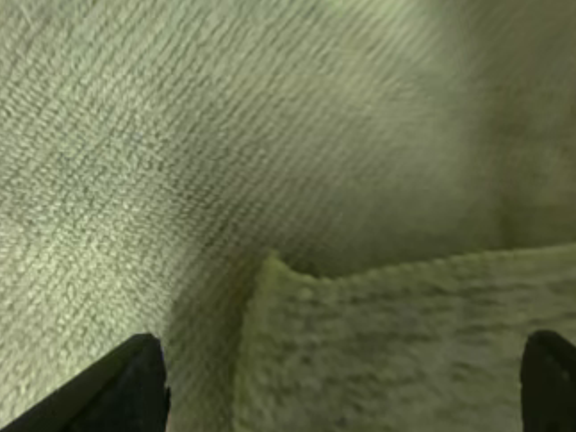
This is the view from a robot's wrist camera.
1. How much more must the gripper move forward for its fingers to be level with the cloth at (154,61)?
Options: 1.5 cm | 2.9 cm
2.9 cm
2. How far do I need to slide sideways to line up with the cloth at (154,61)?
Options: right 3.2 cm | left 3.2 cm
left 3.2 cm
